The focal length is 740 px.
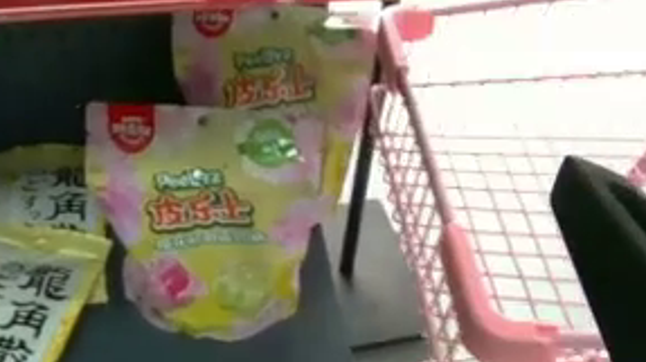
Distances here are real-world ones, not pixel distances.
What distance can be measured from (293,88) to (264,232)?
0.155 m

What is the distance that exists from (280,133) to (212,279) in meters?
0.136

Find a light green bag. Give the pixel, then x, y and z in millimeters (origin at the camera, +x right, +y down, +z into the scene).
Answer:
[214,216], at (-83, 28, 550)

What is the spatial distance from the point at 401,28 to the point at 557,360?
313 millimetres

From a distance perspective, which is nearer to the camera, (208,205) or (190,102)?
(208,205)

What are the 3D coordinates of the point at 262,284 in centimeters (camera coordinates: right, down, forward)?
(-5.1, 8.5, 59.5)

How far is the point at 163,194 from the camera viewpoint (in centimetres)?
53.9

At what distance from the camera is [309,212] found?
1.844 ft

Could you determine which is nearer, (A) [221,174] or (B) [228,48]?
(A) [221,174]

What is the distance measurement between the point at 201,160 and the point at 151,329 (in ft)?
0.567

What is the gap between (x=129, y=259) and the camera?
0.583 meters

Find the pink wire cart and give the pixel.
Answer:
(498, 342)

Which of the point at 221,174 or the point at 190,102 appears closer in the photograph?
the point at 221,174

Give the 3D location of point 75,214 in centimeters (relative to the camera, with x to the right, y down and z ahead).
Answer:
(-23.2, 3.2, 65.9)

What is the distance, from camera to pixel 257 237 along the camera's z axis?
56.3 cm

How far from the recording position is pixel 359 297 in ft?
4.038

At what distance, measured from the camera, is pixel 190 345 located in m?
0.607

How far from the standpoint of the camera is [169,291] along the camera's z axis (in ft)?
1.907

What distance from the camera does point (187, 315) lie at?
596mm
